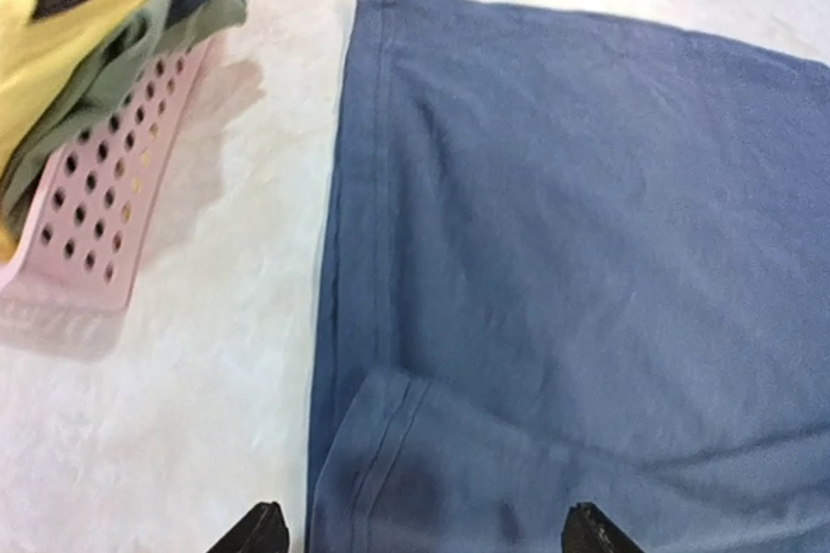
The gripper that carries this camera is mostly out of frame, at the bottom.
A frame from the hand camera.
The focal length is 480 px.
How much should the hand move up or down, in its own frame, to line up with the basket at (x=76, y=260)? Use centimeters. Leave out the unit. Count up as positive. 2.9
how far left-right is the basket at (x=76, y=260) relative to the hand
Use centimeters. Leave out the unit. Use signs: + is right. -14.1
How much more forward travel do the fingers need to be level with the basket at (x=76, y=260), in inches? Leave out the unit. 3.4
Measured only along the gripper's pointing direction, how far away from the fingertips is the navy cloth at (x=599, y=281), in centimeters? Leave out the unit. 12.3
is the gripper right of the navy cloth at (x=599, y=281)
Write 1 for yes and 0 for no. 0
